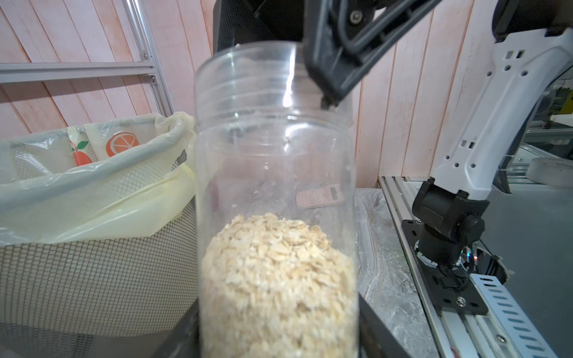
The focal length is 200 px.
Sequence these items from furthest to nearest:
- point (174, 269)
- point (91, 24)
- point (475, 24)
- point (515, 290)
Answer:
point (91, 24)
point (475, 24)
point (515, 290)
point (174, 269)

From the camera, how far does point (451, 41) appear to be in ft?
1.59

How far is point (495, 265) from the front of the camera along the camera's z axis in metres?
0.37

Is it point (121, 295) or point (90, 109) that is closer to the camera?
point (121, 295)

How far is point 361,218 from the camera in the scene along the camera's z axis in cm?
50.7

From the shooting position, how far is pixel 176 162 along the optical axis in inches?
8.37

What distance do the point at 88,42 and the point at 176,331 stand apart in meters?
0.74

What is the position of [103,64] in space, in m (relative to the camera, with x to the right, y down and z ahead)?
(-0.455, -0.285, 0.512)

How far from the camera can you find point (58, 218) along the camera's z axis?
0.13m

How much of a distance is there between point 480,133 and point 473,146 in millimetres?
17

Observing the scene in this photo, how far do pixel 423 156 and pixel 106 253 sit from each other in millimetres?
745

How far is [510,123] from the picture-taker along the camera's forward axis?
0.25 metres

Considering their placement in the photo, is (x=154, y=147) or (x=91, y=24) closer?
(x=154, y=147)

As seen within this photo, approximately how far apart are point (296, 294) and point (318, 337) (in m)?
0.01

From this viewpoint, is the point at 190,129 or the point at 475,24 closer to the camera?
the point at 190,129

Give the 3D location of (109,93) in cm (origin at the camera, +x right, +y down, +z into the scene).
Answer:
(-47.6, -23.5, 55.6)

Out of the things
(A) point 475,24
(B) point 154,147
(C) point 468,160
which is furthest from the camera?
(A) point 475,24

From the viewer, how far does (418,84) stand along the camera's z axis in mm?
536

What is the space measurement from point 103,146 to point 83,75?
0.992ft

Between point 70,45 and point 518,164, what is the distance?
1.28m

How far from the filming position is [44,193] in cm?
12.7

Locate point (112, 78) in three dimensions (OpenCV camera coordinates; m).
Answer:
(-0.473, -0.274, 0.560)

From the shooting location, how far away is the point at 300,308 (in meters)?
0.06
